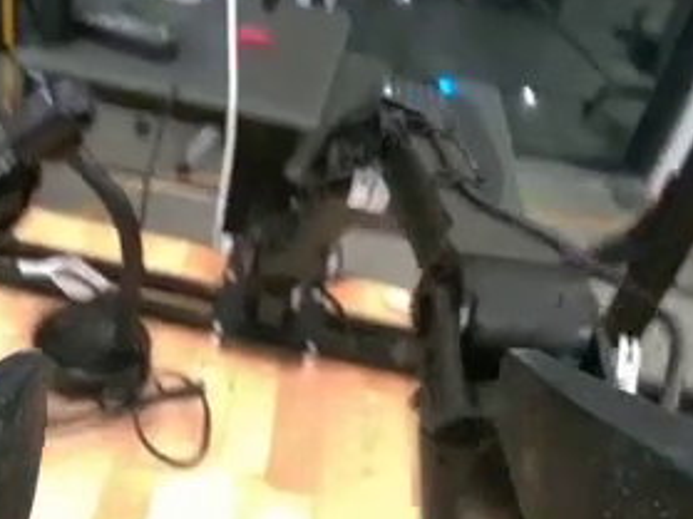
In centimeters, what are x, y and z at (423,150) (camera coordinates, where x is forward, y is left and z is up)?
(51.3, -4.5, 6.8)

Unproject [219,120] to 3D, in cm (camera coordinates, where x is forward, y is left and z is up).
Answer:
(113.5, 18.3, 19.9)

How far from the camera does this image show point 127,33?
47.07 inches

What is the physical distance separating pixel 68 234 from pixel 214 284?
20.1 centimetres

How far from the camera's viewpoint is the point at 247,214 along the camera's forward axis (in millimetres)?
1193

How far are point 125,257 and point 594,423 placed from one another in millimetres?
691

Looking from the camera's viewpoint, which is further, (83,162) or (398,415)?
(398,415)

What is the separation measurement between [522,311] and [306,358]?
1.866 feet

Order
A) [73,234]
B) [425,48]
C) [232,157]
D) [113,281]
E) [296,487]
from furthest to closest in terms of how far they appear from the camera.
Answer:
[425,48] > [232,157] > [73,234] > [113,281] > [296,487]

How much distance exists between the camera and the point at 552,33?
13.068 feet

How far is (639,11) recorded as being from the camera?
12.920 feet

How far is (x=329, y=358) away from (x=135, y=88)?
486 millimetres

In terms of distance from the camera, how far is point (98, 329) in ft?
2.676

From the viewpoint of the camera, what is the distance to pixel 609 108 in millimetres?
4167

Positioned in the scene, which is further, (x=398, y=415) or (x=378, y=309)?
(x=378, y=309)

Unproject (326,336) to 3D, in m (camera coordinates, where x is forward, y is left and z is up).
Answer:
(0.937, 0.026, -0.088)

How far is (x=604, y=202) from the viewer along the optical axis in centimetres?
370.5

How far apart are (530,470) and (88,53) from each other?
118.1 centimetres

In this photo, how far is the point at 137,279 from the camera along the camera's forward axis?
0.759 m

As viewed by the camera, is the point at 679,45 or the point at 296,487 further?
the point at 679,45

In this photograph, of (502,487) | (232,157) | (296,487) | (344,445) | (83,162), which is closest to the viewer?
(502,487)

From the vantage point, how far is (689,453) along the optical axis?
8.1 centimetres

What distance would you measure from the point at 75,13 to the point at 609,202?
2959mm
